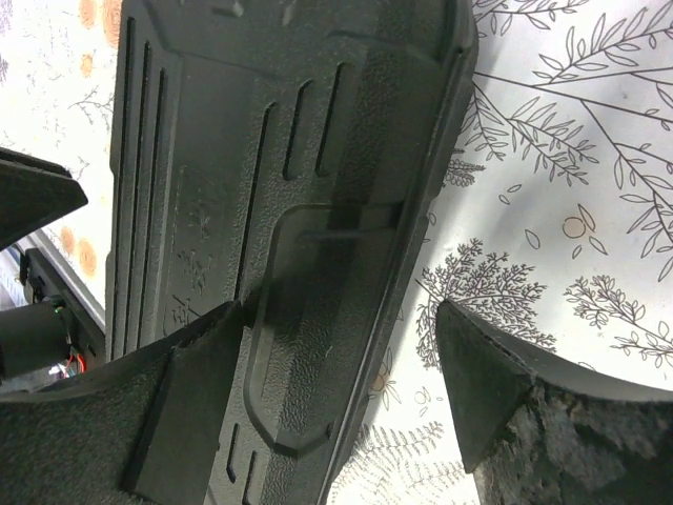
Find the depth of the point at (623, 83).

0.128 metres

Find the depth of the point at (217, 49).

0.136 metres

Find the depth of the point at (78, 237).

0.374 metres

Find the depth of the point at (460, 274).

0.169 metres

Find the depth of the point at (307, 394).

0.143 metres

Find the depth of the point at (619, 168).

0.132 metres

